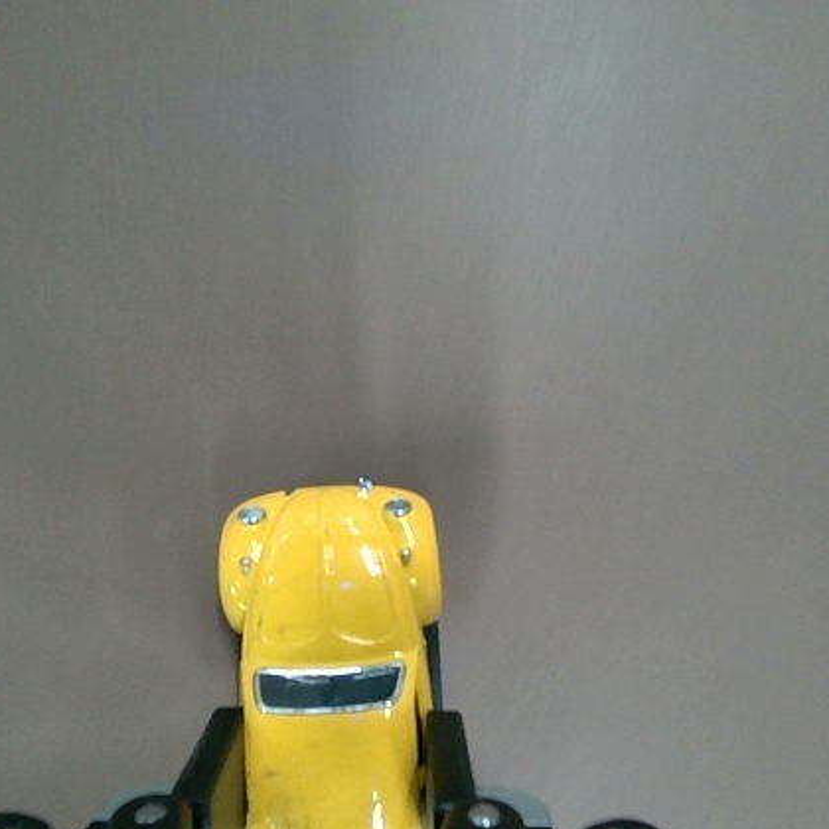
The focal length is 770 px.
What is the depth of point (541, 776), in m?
0.191
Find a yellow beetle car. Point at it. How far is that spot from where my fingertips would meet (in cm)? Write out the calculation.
Where the fingertips would meet: pixel (341, 754), depth ≈ 16.4 cm
Yellow beetle car: pixel (332, 601), depth ≈ 14.4 cm
Forward = object depth - fingertip depth = 14.4 - 16.4 = -2.0 cm
Right of the fingertips ≈ 0.0 cm
Down from the fingertips ≈ -3.6 cm
Distance = sqrt(forward^2 + right^2 + down^2) = sqrt((-2.0)^2 + 0.0^2 + (-3.6)^2) = 4.1 cm
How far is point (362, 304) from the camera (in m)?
0.184
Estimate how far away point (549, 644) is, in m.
0.189
